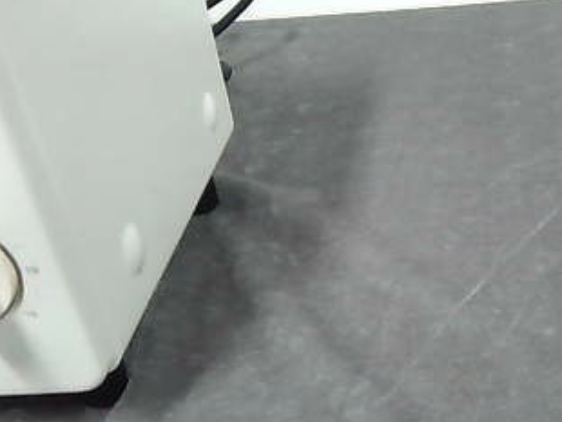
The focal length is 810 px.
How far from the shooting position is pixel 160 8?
35.7 cm

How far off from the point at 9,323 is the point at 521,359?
178 millimetres

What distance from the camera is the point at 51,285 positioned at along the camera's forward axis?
0.872ft

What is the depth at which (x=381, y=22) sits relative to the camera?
669 mm

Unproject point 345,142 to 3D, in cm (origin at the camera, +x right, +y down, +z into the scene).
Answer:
(3.8, -4.1, 48.6)

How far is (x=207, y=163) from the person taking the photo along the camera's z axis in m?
0.402

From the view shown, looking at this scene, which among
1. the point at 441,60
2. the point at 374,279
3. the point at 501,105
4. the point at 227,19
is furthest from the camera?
the point at 227,19

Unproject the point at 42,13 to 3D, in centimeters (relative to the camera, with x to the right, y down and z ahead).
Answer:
(-6.9, -5.8, 26.0)

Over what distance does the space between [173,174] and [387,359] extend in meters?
0.120

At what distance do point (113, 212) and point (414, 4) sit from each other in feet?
1.491

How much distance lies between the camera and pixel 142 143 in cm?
32.7

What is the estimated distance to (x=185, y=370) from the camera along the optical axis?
1.078 feet

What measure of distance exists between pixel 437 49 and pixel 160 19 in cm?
29.3

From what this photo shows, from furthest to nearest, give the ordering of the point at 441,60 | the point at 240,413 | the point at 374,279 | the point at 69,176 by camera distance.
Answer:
the point at 441,60, the point at 374,279, the point at 240,413, the point at 69,176

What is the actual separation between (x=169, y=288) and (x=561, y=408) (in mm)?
186

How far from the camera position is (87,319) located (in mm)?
276

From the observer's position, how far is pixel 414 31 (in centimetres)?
63.6

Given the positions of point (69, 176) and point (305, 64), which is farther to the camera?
point (305, 64)

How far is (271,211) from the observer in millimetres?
430

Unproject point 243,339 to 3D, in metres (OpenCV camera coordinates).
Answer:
(-0.015, 0.053, 0.340)

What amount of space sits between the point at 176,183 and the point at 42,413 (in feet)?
0.349

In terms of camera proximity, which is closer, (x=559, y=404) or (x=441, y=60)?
(x=559, y=404)
